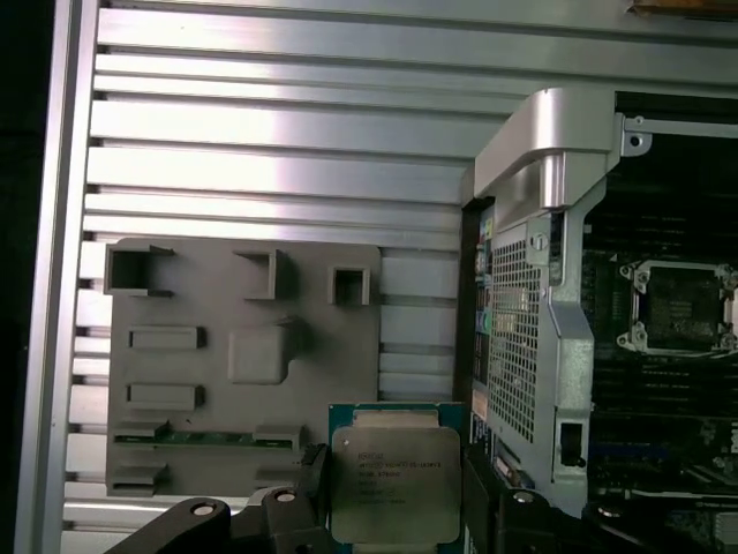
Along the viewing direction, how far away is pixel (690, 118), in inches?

8.5 inches

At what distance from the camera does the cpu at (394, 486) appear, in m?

0.150 meters

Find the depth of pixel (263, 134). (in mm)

383 millimeters

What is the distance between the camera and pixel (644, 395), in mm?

360 millimeters

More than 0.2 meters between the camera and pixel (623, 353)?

Yes

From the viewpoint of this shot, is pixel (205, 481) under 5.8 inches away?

No

